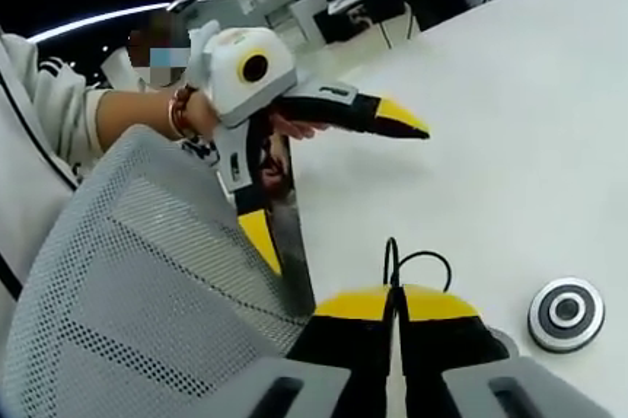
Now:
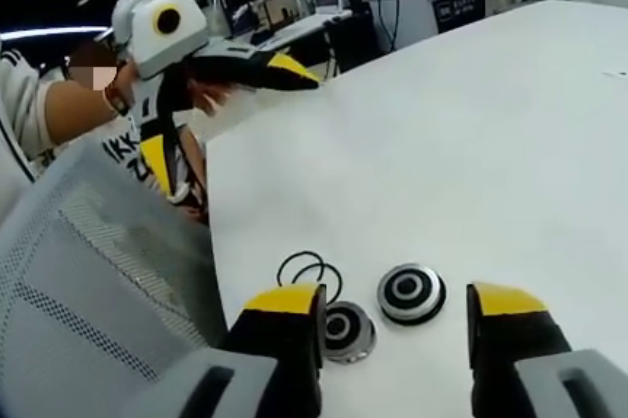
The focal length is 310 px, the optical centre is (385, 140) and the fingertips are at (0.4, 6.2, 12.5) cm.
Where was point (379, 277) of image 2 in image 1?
[532, 294]
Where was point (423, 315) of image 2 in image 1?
[579, 344]
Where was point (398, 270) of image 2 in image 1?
[556, 285]
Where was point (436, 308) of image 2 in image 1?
[594, 334]
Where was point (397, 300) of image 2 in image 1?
[553, 326]
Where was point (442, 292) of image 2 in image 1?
[603, 314]
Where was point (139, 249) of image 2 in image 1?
[216, 247]
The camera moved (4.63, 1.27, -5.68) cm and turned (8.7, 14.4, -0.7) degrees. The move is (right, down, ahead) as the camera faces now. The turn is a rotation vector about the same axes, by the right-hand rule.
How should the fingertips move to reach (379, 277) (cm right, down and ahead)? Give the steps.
In image 1: (532, 294)
Lens distortion: too large to triangulate
Depth by eye ≈ 21.5 cm
Right of the camera ≈ -0.5 cm
Down from the camera ≈ 10.2 cm
From the fingertips = (right, down, depth) - fingertips = (-0.5, 10.2, 21.5) - (0.4, 6.2, 12.5) = (-0.9, 4.0, 9.0) cm
Between the fingers? no
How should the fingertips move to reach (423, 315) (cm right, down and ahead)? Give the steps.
In image 1: (579, 344)
Lens distortion: too large to triangulate
Depth by eye ≈ 16.8 cm
Right of the camera ≈ 2.3 cm
Down from the camera ≈ 10.8 cm
From the fingertips = (right, down, depth) - fingertips = (2.3, 10.8, 16.8) - (0.4, 6.2, 12.5) = (1.9, 4.6, 4.3) cm
Between the fingers? no
